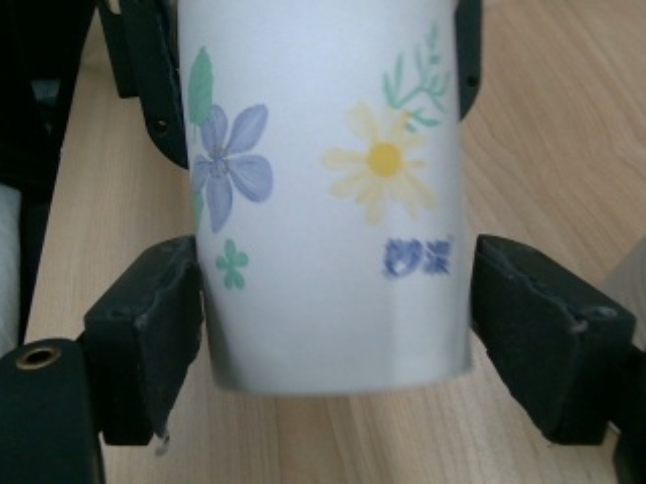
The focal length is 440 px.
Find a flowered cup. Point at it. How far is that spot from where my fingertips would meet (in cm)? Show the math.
Where the fingertips would meet: pixel (334, 267), depth ≈ 11.2 cm
Flowered cup: pixel (319, 85), depth ≈ 6.4 cm
Ahead = object depth − fingertip depth = 6.4 − 11.2 = -4.8 cm
Right of the fingertips ≈ -0.6 cm
Down from the fingertips ≈ -2.9 cm
Straight-line distance = √(ahead² + right² + down²) = √((-4.8)² + (-0.6)² + (-2.9)²) = 5.6 cm
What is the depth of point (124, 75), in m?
0.097
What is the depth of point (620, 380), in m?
0.063
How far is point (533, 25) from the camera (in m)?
0.283
